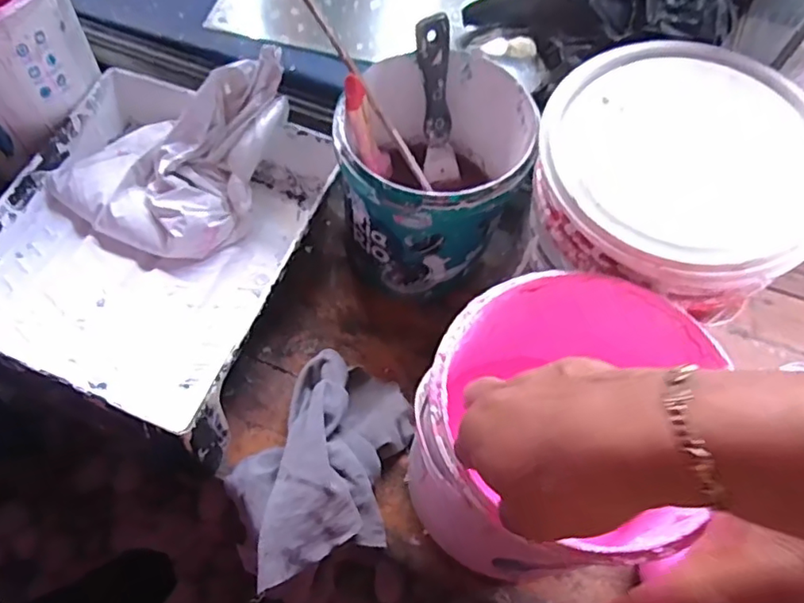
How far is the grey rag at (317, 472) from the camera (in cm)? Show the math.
Opposite edges: (321, 350), (320, 562)
Real size ≈ 17.9 cm
Apparent size = √((321 - 320)² + (562 - 350)²) = 212 px
Focal length ≈ 590 px
Depth = focal length · real size / apparent size = 590 · 17.9 / 212 = 49.8 cm
